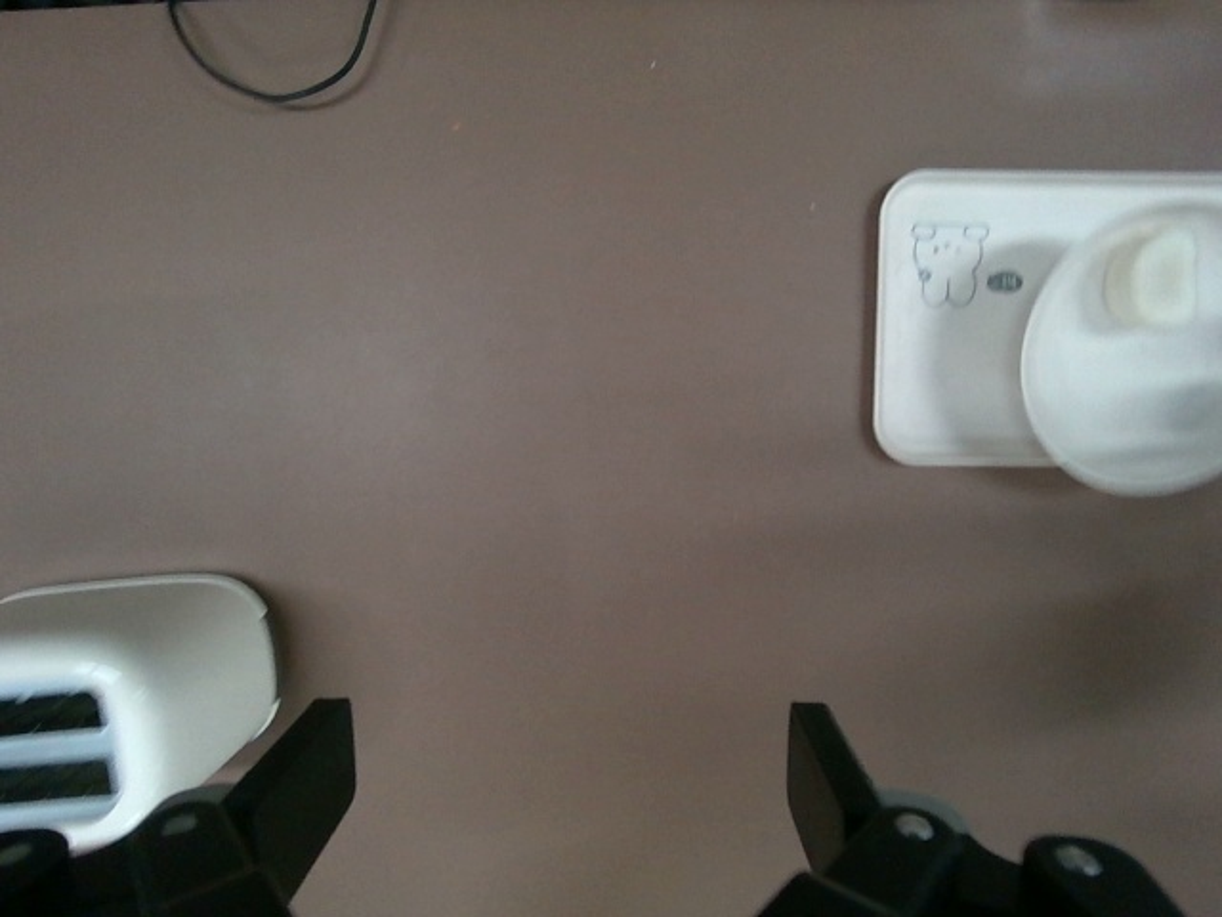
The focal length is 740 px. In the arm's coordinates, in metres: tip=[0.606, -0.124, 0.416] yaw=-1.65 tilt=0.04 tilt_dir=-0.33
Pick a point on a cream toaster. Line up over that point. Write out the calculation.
Cream toaster: pixel (113, 669)
Going straight down, the gripper lands at: (599, 522)
Gap right in the image ≈ -0.278 m
Gap up in the image ≈ -0.062 m
Image right, in the arm's axes = (cos(yaw), sin(yaw)) = (cos(-1.65), sin(-1.65)) = (-0.079, -0.997)
Image up, in the arm's axes = (-sin(yaw), cos(yaw)) = (0.997, -0.079)
Move = gap right * image right + gap up * image up = -0.278 * (-0.079, -0.997) + (-0.062) * (0.997, -0.079) = (-0.040, 0.282) m
New position = tip + move = (0.606, -0.124) + (-0.040, 0.282) = (0.566, 0.158) m
Length of the move = sqrt((-0.040)^2 + 0.282^2) = 0.285 m
Lined up before moving (within 0.02 m)? 0.285 >= 0.02, so no
